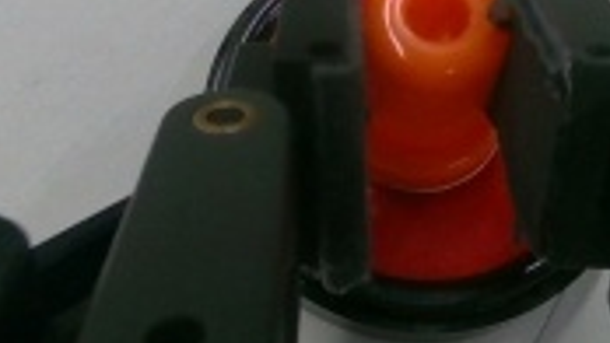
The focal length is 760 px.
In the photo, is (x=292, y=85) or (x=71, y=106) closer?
(x=292, y=85)

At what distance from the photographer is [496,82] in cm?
9.8

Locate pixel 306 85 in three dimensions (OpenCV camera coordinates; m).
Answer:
(0.000, -0.009, 0.076)

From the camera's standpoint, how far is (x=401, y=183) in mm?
106

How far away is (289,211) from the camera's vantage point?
6.6 cm

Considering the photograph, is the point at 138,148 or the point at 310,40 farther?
the point at 138,148

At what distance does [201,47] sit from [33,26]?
3.1cm

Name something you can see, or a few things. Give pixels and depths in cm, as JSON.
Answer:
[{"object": "orange knob", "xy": [432, 82], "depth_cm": 9.6}]

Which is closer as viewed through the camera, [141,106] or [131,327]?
[131,327]

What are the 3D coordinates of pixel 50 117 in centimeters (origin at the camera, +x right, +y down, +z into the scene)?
(-4.3, -1.0, 13.4)

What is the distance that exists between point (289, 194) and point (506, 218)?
4.8 cm

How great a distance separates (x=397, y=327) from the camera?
108 mm

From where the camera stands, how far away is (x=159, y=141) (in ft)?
0.234

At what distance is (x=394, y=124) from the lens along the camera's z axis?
0.331ft

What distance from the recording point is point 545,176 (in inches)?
3.17

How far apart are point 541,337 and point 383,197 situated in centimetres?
3.5

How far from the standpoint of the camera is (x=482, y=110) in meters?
0.100
